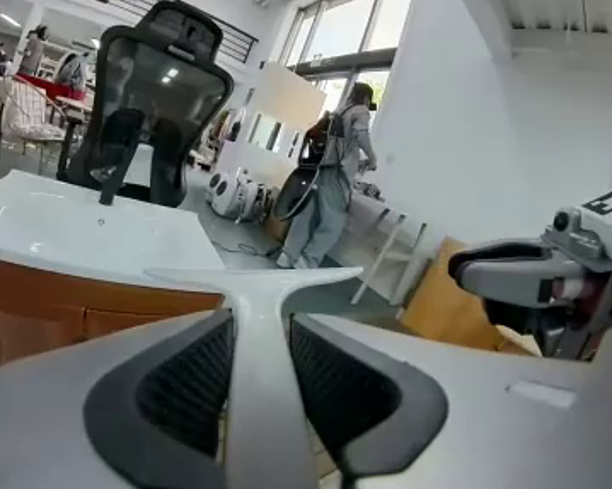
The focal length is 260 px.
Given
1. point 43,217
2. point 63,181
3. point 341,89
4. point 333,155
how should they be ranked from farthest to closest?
point 341,89, point 333,155, point 63,181, point 43,217

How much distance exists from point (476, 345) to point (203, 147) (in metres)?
6.256

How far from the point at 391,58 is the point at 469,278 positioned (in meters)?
3.809

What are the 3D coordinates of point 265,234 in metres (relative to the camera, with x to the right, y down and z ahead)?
(-0.425, -0.101, 2.686)

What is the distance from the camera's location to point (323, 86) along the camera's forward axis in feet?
13.439

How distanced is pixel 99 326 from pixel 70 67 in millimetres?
3060

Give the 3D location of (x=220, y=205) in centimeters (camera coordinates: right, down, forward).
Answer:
(-88.0, -39.3, 254.9)

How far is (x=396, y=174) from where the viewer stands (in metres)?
2.606

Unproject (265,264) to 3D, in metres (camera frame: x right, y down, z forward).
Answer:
(-0.312, 0.163, 2.002)

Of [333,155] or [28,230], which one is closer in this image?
[28,230]

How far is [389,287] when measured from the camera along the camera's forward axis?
236.3 cm

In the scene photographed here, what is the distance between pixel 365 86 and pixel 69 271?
222.5 cm

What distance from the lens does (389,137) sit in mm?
2682

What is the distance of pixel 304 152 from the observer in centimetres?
191.2

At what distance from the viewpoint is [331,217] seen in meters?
1.958

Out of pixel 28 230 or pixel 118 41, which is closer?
pixel 28 230

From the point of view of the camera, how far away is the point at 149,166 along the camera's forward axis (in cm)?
80.1

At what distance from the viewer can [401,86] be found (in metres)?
2.567

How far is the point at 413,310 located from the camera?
225.2cm

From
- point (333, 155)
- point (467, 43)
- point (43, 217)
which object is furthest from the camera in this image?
point (467, 43)

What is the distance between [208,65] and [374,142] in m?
2.456

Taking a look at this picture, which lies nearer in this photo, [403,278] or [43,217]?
[43,217]

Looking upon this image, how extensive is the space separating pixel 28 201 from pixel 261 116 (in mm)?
3265
